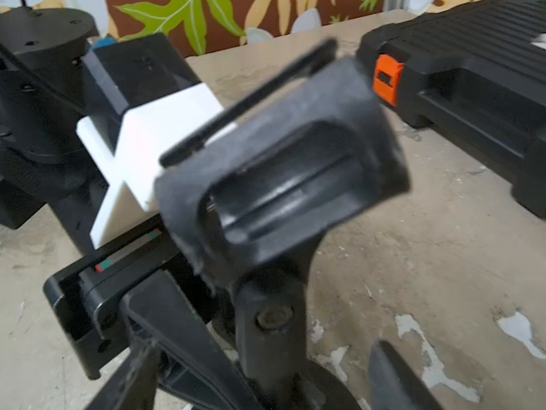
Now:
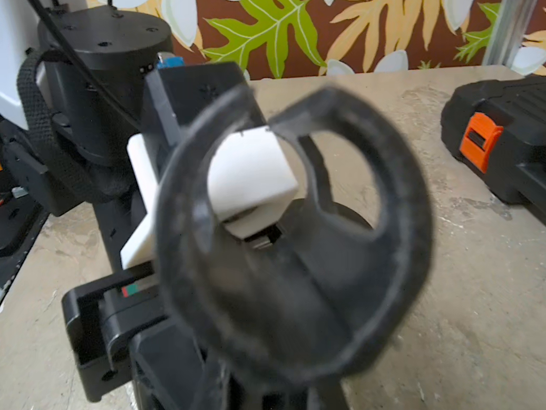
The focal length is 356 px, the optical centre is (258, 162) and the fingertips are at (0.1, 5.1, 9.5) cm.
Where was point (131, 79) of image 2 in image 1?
[66, 73]
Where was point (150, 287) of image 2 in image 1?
[124, 257]
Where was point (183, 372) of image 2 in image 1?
[176, 315]
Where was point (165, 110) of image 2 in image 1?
[108, 84]
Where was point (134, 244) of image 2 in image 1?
[102, 220]
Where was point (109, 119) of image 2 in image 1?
[50, 117]
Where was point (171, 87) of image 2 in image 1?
[108, 63]
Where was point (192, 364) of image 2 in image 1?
[180, 307]
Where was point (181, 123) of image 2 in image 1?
[125, 93]
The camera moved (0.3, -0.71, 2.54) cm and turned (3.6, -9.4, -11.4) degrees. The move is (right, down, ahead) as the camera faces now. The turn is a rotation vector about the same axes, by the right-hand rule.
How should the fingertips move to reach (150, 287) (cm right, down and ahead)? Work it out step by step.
In image 1: (124, 257)
Lens distortion: small
Without the rotation = (124, 257) rotated by (-3.6, 9.4, 11.4) degrees = (168, 254)
Shift in y = 254 − 287 = -33 px
Pixels from centre = 254 − 162 = 92 px
Depth = (focal length × move down − pixels from centre × move ahead) / shift = (356 × (-0.71) − 92 × 2.54) / (-33) = (-252.76 − 233.68) / (-33) = -486.44 / (-33) = 14.7 cm
Right of the camera ≈ -4.5 cm
Down from the camera ≈ 4.9 cm
Offset = (right, down, depth) − fingertips = (-4.5, 4.9, 14.7) − (0.1, 5.1, 9.5) = (-4.6, -0.2, 5.2) cm
Between the fingers? no
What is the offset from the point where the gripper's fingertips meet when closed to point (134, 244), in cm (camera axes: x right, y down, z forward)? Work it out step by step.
In image 1: (102, 220)
Lens distortion: small
Without the rotation = (102, 220) rotated by (-3.6, 9.4, 11.4) degrees = (156, 214)
Shift in y = 214 − 244 = -30 px
Pixels from centre = 214 − 162 = 52 px
Depth = (focal length × move down − pixels from centre × move ahead) / shift = (356 × (-0.71) − 52 × 2.54) / (-30) = (-252.76 − 132.08) / (-30) = -384.84 / (-30) = 12.8 cm
Right of the camera ≈ -4.5 cm
Down from the camera ≈ 2.7 cm
Offset = (right, down, depth) − fingertips = (-4.5, 2.7, 12.8) − (0.1, 5.1, 9.5) = (-4.6, -2.4, 3.3) cm
Between the fingers? no
